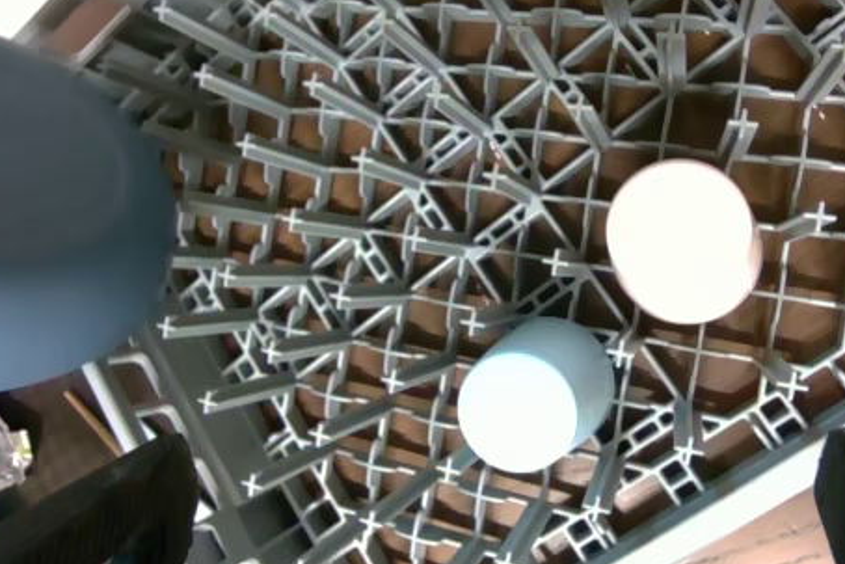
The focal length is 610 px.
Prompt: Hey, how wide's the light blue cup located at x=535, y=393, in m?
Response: I'd estimate 0.059 meters.

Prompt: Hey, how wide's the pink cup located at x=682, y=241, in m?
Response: I'd estimate 0.058 meters.

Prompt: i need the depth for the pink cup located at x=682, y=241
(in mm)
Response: The pink cup located at x=682, y=241 sits about 240 millimeters away.

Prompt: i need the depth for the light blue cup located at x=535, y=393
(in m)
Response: 0.276 meters, roughly.

